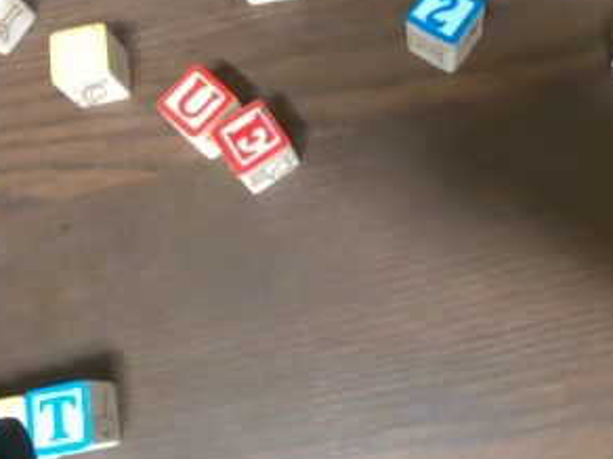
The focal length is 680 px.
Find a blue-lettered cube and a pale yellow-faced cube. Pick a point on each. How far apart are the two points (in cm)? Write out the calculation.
Blue-lettered cube: pixel (70, 407), depth ≈ 30.4 cm
Pale yellow-faced cube: pixel (89, 59), depth ≈ 35.0 cm
Difference across the image ≈ 16.8 cm
Depth difference = 35.0 − 30.4 = 4.6 cm
Distance = √(difference across the image² + depth difference²) = √(16.8² + 4.6²) = 17.4 cm
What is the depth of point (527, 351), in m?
0.323
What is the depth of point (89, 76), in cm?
35.0
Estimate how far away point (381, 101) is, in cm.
36.3
